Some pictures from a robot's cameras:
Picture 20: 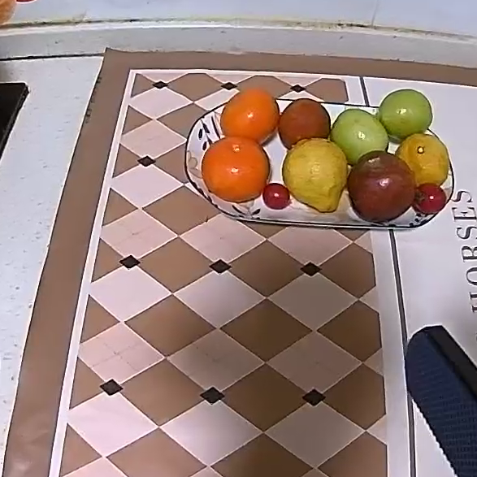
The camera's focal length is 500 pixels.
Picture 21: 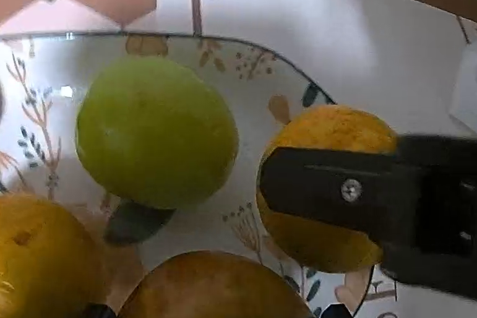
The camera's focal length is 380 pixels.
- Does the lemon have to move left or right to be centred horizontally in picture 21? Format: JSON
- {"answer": "right"}
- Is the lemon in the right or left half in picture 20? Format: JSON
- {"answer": "right"}
